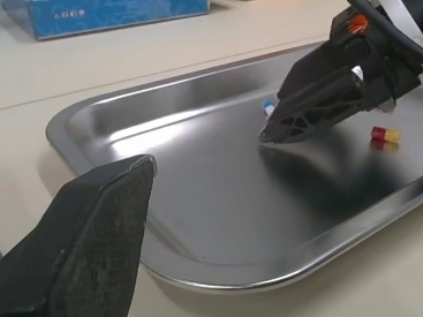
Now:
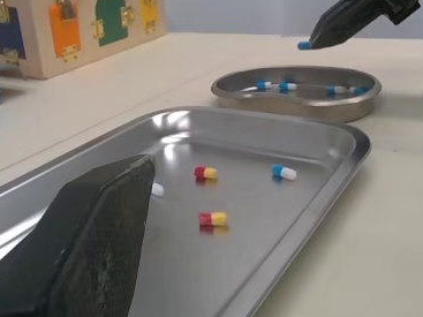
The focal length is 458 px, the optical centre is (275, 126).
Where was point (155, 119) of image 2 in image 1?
hidden
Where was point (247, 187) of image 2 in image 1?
[421, 119]
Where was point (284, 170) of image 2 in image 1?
out of view
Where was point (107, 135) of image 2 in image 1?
[299, 48]
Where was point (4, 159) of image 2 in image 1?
[209, 54]
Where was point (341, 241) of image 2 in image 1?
out of view
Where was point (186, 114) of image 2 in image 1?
hidden
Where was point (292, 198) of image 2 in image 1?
out of view
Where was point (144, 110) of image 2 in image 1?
hidden
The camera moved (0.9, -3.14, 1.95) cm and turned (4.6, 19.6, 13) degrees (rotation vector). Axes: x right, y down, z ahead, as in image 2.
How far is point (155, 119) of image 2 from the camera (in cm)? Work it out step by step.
In image 1: hidden, so can't triangulate
Estimated depth ≈ 39.6 cm
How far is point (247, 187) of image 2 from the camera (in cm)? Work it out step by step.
In image 1: (421, 119)
Lens distortion: small
Corrected for the turn = (421, 119) rotated by (-4.6, -19.6, -13) degrees = (260, 141)
Parallax in y = 141 - 187 = -46 px
Pixels from centre = 141 - 126 = 15 px
Depth = (focal length · move down - pixels from centre · move ahead) / parallax = (458 · (-3.14) - 15 · 1.95) / (-46) = (-1438.12 - 29.25) / (-46) = -1467.37 / (-46) = 31.9 cm
